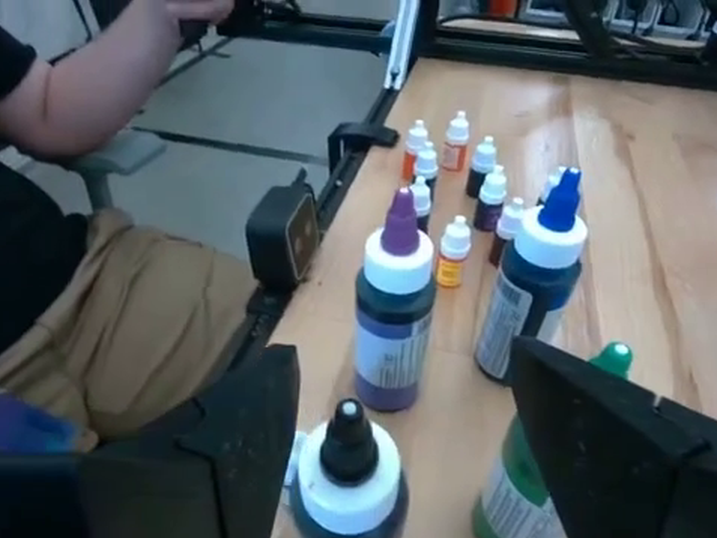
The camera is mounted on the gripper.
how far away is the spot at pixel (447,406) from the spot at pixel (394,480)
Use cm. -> 12.3
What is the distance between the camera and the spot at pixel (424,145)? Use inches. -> 14.2
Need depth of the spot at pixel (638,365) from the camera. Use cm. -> 27.0
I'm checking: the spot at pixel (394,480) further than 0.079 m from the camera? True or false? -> True.
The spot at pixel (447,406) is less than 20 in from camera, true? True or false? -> True.
